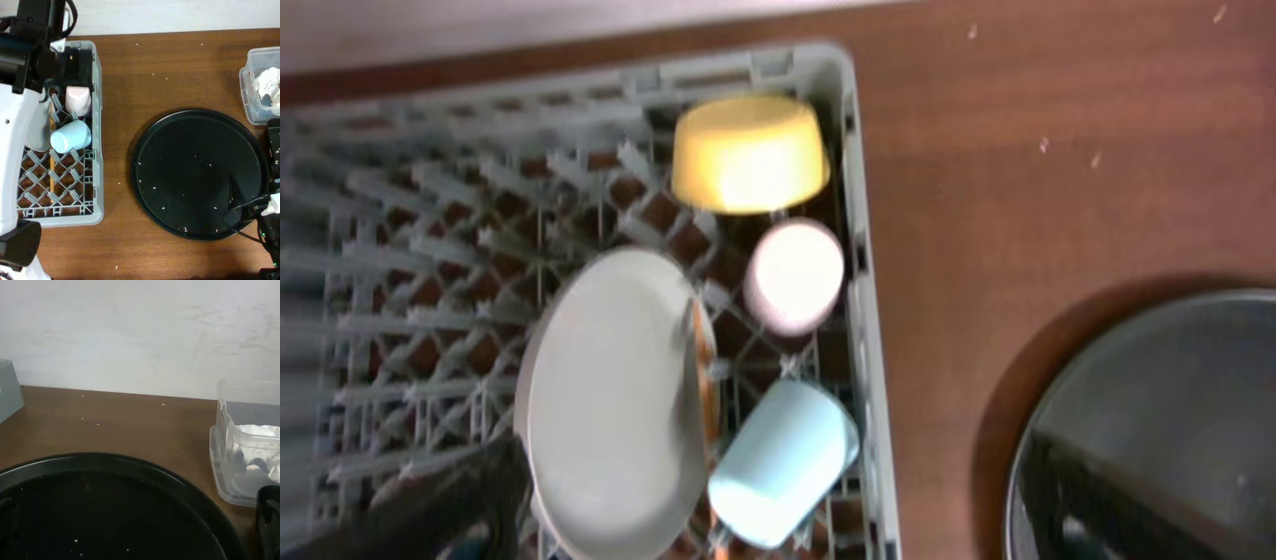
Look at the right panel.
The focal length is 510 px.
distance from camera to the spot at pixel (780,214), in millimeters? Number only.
372
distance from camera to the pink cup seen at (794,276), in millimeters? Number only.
316
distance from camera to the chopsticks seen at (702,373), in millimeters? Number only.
351
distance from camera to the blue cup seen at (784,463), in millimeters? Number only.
301
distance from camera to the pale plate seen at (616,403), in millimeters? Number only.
309
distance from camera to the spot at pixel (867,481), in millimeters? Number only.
353
